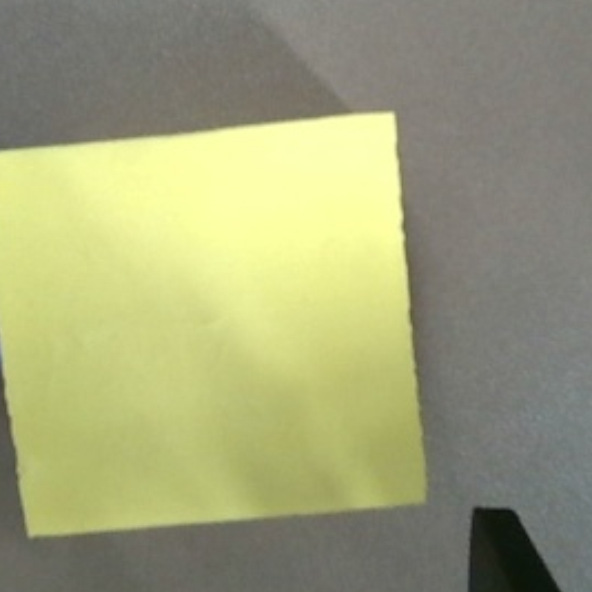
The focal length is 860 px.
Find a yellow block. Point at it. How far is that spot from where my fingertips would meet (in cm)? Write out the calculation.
Where the fingertips would meet: pixel (217, 556), depth ≈ 16.4 cm
Yellow block: pixel (202, 287), depth ≈ 12.8 cm
Forward = object depth − fingertip depth = 12.8 − 16.4 = -3.6 cm
Right of the fingertips ≈ 0.0 cm
Down from the fingertips ≈ -5.4 cm
Total distance = √(forward² + right² + down²) = √((-3.6)² + 0.0² + (-5.4)²) = 6.5 cm
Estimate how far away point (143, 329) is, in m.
0.13
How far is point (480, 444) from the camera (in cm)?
19.3
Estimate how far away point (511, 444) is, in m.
0.19
